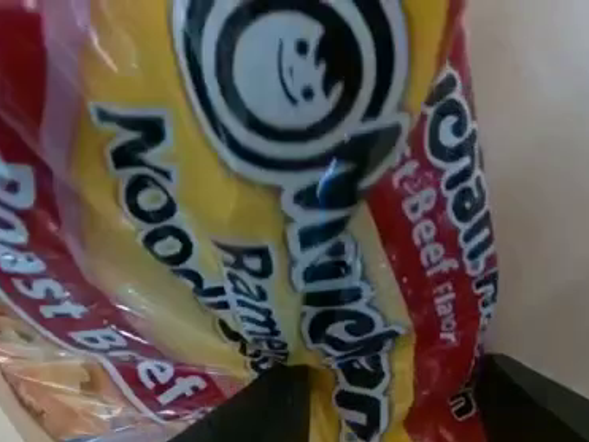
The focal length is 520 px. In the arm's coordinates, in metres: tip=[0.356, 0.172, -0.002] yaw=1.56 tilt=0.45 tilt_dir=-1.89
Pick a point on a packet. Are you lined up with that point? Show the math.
Packet: at (162, 191)
Going straight down, the gripper lands at: (401, 376)
Offset right in the image ~ -0.020 m
Offset up in the image ~ 0.040 m
Image right, in the arm's axes = (cos(yaw), sin(yaw)) = (cos(1.56), sin(1.56)) = (0.011, 1.000)
Image up, in the arm's axes = (-sin(yaw), cos(yaw)) = (-1.000, 0.011)
Move = offset right * image right + offset up * image up = -0.020 * (0.011, 1.000) + 0.040 * (-1.000, 0.011) = (-0.040, -0.020) m
Target = tip + move = (0.356, 0.172) + (-0.040, -0.020) = (0.316, 0.152) m
Distance to move = sqrt((-0.040)**2 + (-0.020)**2) = 0.045 m
Lined up (within 0.02 m)? 0.045 >= 0.02, so no
